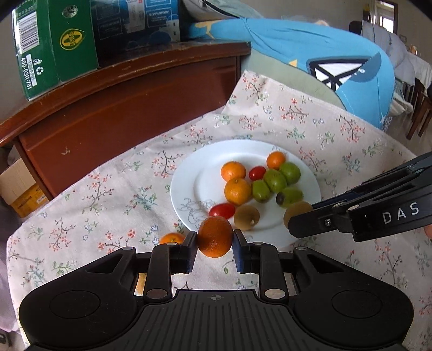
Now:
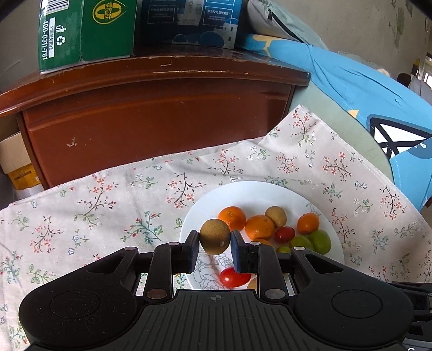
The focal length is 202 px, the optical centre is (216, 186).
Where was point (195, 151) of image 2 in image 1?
[168, 132]
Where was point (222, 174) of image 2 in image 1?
[194, 143]
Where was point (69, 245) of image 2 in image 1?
[83, 233]
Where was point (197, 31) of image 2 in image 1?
[145, 34]
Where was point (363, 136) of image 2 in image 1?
[308, 79]
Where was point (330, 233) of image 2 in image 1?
[299, 165]
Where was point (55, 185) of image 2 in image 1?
[58, 193]
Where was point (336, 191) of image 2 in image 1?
[299, 133]
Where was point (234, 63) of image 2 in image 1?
[180, 52]
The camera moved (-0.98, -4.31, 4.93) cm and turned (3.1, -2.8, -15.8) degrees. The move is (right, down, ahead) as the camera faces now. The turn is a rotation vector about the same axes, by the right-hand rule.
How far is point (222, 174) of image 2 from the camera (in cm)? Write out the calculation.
In image 1: (194, 143)
Lens distortion: small
With the camera's turn undone = (194, 143) rotated by (-3.1, 2.8, 15.8) degrees = (215, 151)
Parallax in y = 151 - 174 = -23 px
Pixels from centre = 151 - 186 = -35 px
Depth = (focal length × move down - pixels from centre × move ahead) / parallax = (202 × (-4.31) - (-35) × 4.93) / (-23) = (-870.62 - (-172.55)) / (-23) = -698.07 / (-23) = 30.4 cm
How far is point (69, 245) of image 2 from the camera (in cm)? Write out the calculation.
In image 1: (83, 233)
Lens distortion: too large to triangulate
Depth ≈ 18.5 cm
